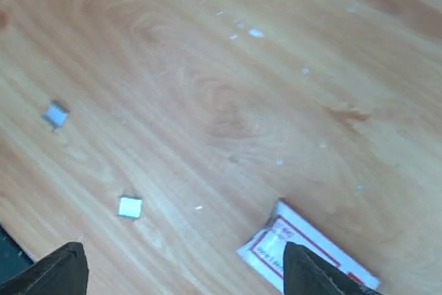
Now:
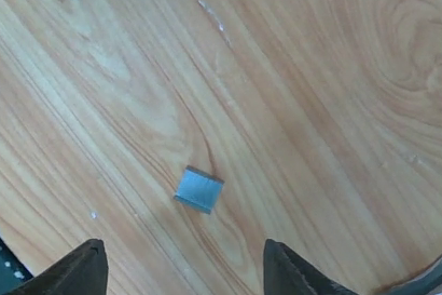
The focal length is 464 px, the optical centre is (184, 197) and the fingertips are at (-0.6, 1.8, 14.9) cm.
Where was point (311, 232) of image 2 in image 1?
[193, 218]
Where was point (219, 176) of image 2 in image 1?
[138, 196]
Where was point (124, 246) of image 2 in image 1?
[99, 254]
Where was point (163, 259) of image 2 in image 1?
[121, 256]
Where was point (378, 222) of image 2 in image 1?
[229, 201]
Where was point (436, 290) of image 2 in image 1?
[265, 230]
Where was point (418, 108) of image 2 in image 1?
[228, 131]
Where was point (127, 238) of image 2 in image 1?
[100, 248]
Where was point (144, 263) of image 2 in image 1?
[112, 261]
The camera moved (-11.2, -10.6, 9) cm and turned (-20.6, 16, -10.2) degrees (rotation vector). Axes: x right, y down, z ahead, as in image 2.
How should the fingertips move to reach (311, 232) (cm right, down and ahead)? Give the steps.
In image 1: (193, 218)
Lens distortion: small
With the camera's turn undone = (193, 218) rotated by (20.6, -16, 10.2) degrees = (69, 33)
Parallax in x = 69 - 311 = -242 px
Pixels from centre = 69 - 184 = -115 px
Depth = (focal length * move right - pixels from centre * move ahead) / parallax = (464 * (-11.2) - (-115) * 9) / (-242) = (-5196.8 - (-1035)) / (-242) = -4161.8 / (-242) = 17.2 cm
Right of the camera = (x - centre x) * depth / focal length = (311 - 184) * 17.2 / 464 = 4.7 cm
Down from the camera = (y - centre y) * depth / focal length = (232 - 197) * 17.2 / 464 = 1.3 cm
From the fingertips = (right, down, depth) - fingertips = (4.7, 1.3, 17.2) - (-0.6, 1.8, 14.9) = (5.3, -0.5, 2.3) cm
Between the fingers? no
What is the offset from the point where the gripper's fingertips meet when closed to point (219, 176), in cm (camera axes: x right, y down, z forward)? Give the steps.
In image 1: (138, 196)
Lens distortion: small
With the camera's turn undone = (138, 196) rotated by (20.6, -16, 10.2) degrees = (7, -8)
Parallax in x = 7 - 219 = -212 px
Pixels from centre = 7 - 184 = -177 px
Depth = (focal length * move right - pixels from centre * move ahead) / parallax = (464 * (-11.2) - (-177) * 9) / (-212) = (-5196.8 - (-1593)) / (-212) = -3603.8 / (-212) = 17.0 cm
Right of the camera = (x - centre x) * depth / focal length = (219 - 184) * 17.0 / 464 = 1.3 cm
Down from the camera = (y - centre y) * depth / focal length = (176 - 197) * 17.0 / 464 = -0.8 cm
From the fingertips = (right, down, depth) - fingertips = (1.3, -0.8, 17.0) - (-0.6, 1.8, 14.9) = (1.9, -2.6, 2.1) cm
Between the fingers? no
